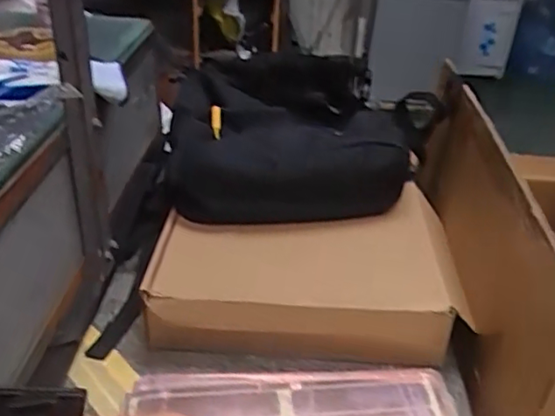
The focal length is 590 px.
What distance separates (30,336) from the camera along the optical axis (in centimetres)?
52.8

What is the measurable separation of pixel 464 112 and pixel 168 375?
0.478 m

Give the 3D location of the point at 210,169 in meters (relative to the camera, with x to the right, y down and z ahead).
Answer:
(-0.086, -0.050, 0.763)

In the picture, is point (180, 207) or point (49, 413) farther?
point (180, 207)

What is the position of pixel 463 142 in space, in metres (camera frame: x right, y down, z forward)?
(0.237, -0.083, 0.757)

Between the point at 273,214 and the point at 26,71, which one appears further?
the point at 273,214

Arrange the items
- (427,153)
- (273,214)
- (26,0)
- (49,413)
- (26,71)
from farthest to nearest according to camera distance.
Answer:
(26,0) → (427,153) → (273,214) → (26,71) → (49,413)

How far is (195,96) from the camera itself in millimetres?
888

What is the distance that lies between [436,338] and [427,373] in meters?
0.038

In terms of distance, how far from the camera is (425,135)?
843 mm

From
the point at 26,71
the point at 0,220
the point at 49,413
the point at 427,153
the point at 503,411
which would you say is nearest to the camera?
the point at 49,413

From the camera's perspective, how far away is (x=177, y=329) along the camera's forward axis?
62.8 centimetres

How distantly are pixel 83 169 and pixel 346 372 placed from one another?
34.9cm

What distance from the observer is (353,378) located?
61.6cm

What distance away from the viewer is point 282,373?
2.056 ft

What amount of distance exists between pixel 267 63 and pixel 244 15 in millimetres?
1259

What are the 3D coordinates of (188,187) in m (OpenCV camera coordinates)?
(-0.109, -0.025, 0.726)

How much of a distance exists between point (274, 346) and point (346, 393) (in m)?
0.091

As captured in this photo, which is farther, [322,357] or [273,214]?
[273,214]

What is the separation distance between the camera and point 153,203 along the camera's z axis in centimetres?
79.4

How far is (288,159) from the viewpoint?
75.5 cm

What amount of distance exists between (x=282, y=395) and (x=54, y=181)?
31.2 cm

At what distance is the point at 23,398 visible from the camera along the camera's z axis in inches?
15.56
